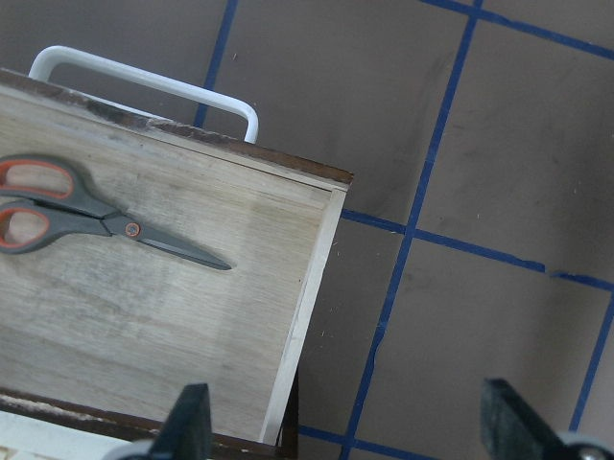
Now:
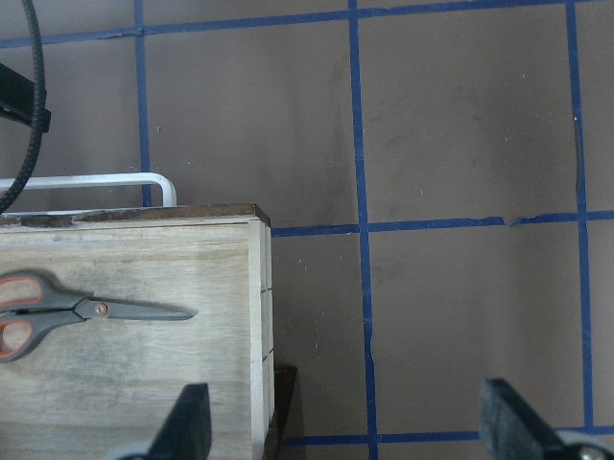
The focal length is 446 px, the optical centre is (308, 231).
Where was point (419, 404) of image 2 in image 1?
[403, 421]
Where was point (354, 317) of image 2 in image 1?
[369, 317]
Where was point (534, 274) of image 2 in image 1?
[555, 330]
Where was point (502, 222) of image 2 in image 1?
[542, 270]
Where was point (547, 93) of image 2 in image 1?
out of view
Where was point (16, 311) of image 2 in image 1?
[35, 201]
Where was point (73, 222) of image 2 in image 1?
[147, 126]
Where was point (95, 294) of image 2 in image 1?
[129, 211]
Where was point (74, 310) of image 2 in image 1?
[102, 220]
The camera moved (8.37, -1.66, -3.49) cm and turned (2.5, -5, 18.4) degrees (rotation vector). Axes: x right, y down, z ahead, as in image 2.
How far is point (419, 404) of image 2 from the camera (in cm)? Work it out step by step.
In image 1: (403, 421)
Lens distortion: small
With the camera's turn undone = (403, 421) rotated by (-2.5, 5, -18.4) degrees = (508, 402)
Parallax in x = 508 - 419 = 89 px
Pixels from centre = 508 - 308 = 200 px
Depth = (focal length * move right - pixels from centre * move ahead) / parallax = (446 * 8.37 - 200 * (-3.49)) / 89 = (3733.02 - (-698)) / 89 = 4431.02 / 89 = 49.8 cm
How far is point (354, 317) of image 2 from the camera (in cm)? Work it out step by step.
In image 1: (369, 317)
Lens distortion: small
With the camera's turn undone = (369, 317) rotated by (-2.5, 5, -18.4) degrees = (437, 308)
Parallax in x = 437 - 354 = 83 px
Pixels from centre = 437 - 308 = 129 px
Depth = (focal length * move right - pixels from centre * move ahead) / parallax = (446 * 8.37 - 129 * (-3.49)) / 83 = (3733.02 - (-450.21)) / 83 = 4183.23 / 83 = 50.4 cm
